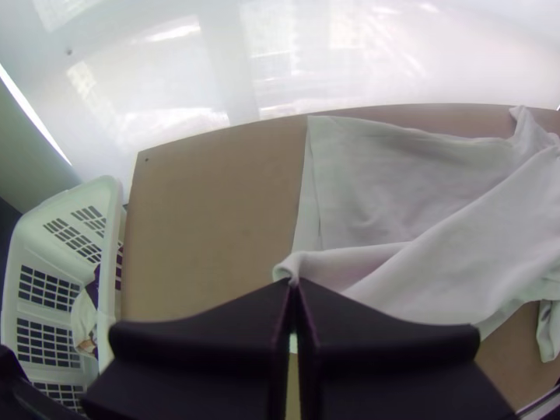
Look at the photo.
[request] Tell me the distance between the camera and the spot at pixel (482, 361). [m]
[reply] around 0.210m
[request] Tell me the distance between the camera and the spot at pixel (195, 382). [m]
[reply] around 0.037m
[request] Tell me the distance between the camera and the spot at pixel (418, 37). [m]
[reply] around 0.496m
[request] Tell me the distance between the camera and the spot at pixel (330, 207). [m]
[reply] around 0.332m
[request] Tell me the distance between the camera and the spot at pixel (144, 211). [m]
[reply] around 0.363m
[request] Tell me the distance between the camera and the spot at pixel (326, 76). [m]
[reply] around 0.594m
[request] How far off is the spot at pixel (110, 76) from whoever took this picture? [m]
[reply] around 0.471m
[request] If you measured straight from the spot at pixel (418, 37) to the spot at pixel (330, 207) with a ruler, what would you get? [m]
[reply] around 0.530m
